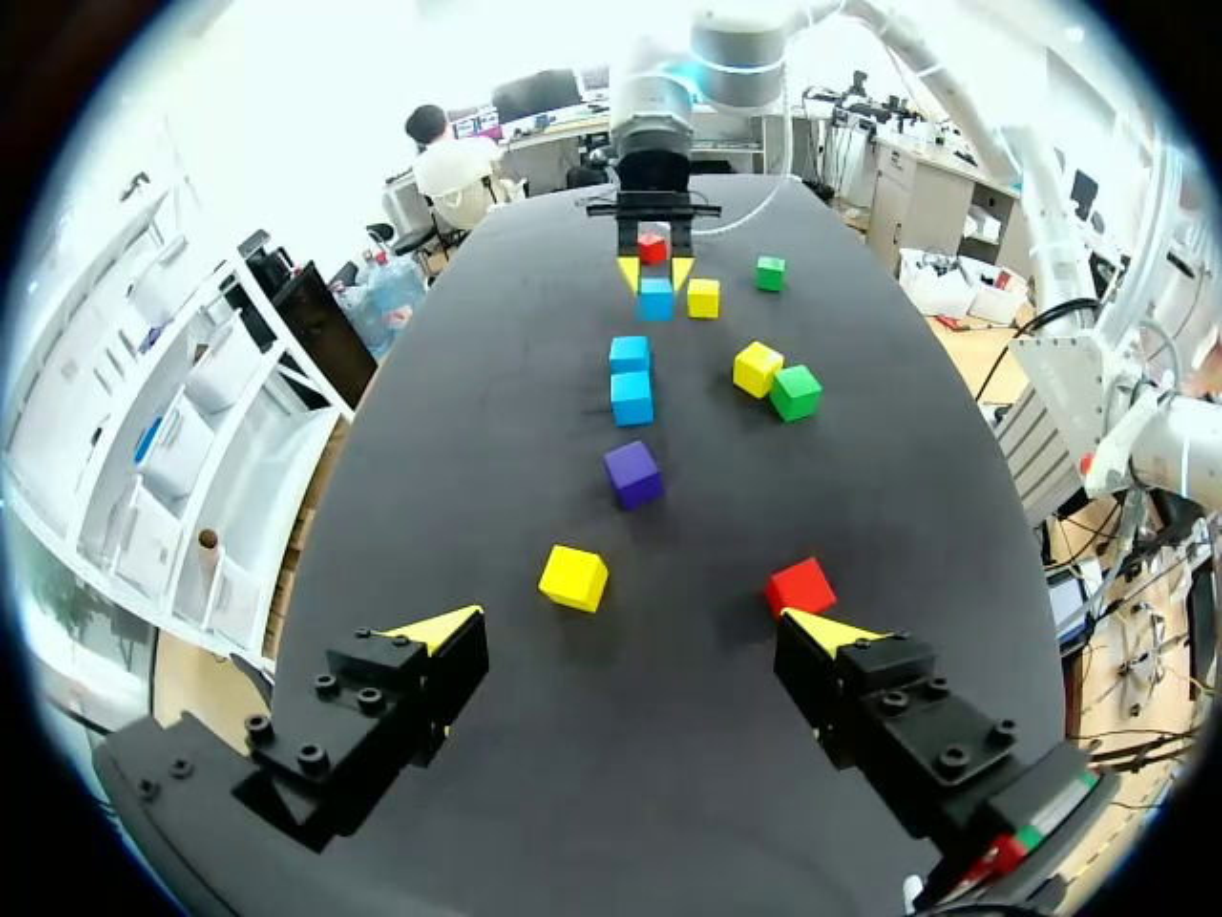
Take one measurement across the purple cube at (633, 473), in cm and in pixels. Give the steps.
Physical size ≈ 4.0 cm
Edge pixels: (623, 446), (645, 501)
Size in pixels = √((645 - 623)² + (501 - 446)²) = 59 px
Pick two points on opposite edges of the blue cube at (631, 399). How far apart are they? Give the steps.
Physical size ≈ 4.3 cm
Edge pixels: (628, 372), (635, 425)
Size in pixels = √((635 - 628)² + (425 - 372)²) = 53 px
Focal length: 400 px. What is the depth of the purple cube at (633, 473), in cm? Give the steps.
Depth = focal length × physical size / size in pixels = 400 × 4.0 / 59 = 27.1 cm
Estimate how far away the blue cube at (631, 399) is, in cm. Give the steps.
Depth = focal length × physical size / size in pixels = 400 × 4.3 / 53 = 32.5 cm
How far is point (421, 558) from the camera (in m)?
0.281
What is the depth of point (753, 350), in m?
0.315
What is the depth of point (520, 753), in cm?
19.5
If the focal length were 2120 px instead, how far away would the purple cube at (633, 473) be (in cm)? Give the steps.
Depth = focal length × physical size / size in pixels = 2120 × 4.0 / 59 = 143.7 cm
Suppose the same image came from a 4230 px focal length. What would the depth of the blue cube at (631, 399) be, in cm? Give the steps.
Depth = focal length × physical size / size in pixels = 4230 × 4.3 / 53 = 343.2 cm
